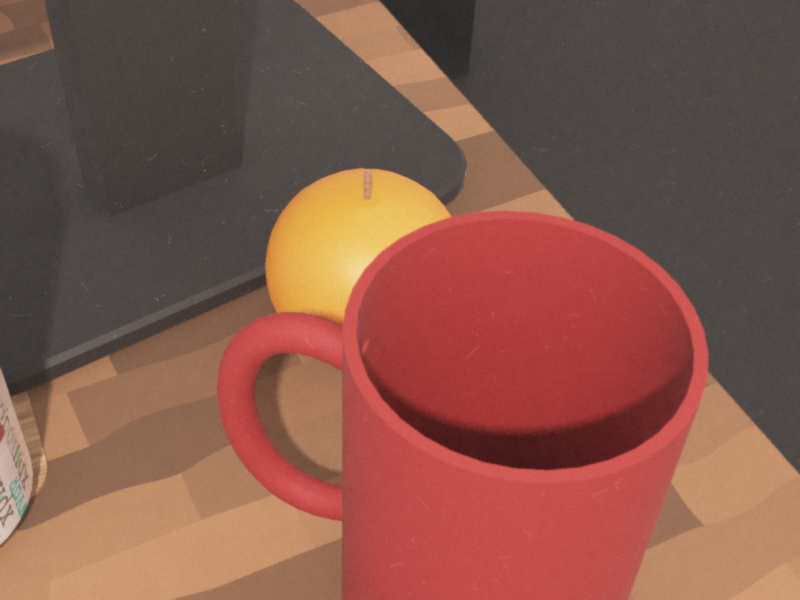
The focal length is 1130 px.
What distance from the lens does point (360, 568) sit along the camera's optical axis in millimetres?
279

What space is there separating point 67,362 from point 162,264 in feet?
0.167

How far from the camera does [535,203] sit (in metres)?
0.449

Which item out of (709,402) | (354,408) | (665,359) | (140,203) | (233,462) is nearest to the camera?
(354,408)

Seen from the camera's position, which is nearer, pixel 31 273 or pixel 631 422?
pixel 631 422

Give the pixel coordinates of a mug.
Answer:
(496, 387)

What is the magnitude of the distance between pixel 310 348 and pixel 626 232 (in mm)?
1607

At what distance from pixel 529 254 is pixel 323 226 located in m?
0.090

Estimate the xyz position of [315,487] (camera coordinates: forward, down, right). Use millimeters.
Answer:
(314, 52, -23)

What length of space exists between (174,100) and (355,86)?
102 millimetres

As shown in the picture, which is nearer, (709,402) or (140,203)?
(709,402)

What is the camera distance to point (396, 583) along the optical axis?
264mm

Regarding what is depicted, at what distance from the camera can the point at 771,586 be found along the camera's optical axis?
33.3 cm

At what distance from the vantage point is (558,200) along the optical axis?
186.9cm

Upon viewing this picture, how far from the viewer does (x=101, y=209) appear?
0.420 meters

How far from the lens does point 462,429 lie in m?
0.330

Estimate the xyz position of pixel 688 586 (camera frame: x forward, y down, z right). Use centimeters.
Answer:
(33.2, 8.4, 8.5)

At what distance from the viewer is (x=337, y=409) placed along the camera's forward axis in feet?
1.223
